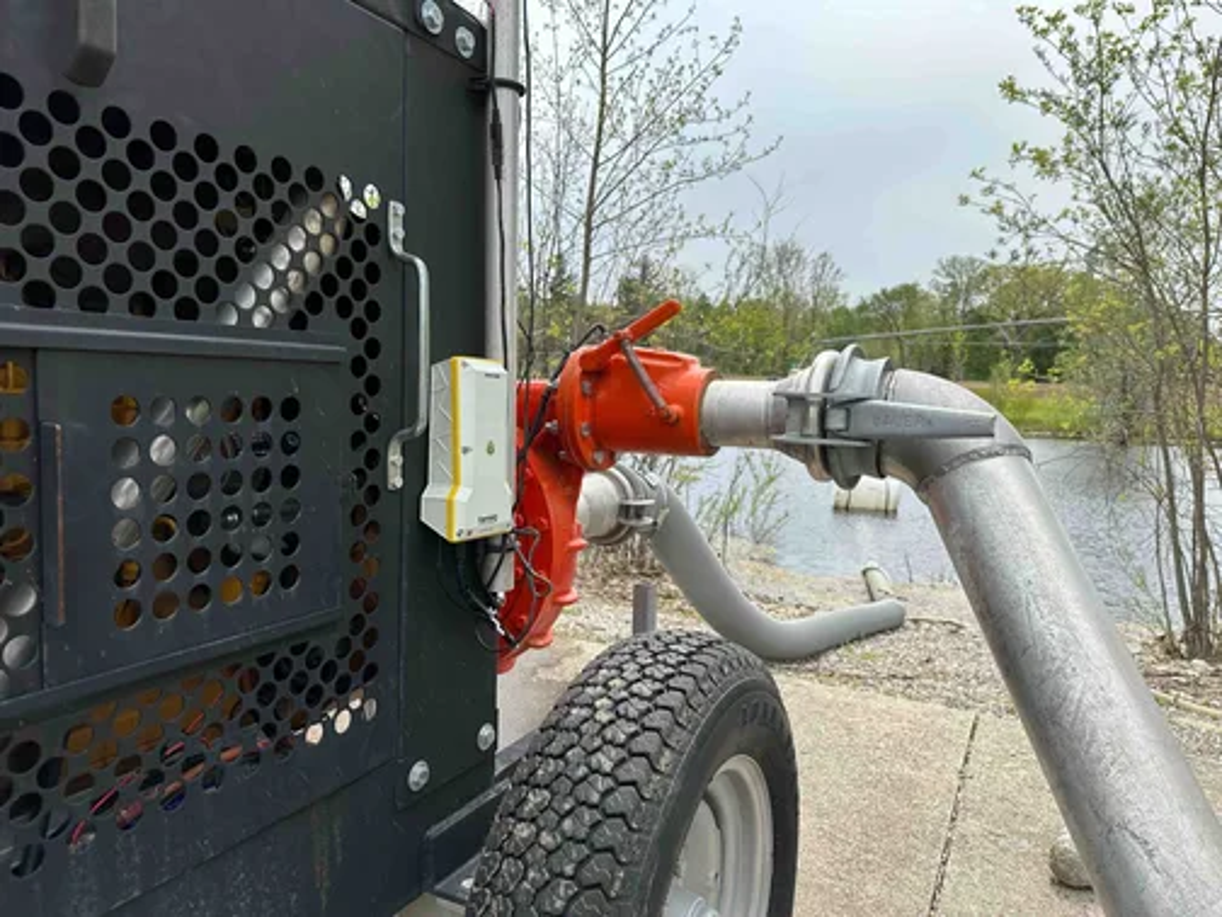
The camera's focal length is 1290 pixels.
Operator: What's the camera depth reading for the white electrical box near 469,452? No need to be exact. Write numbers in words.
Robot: six feet
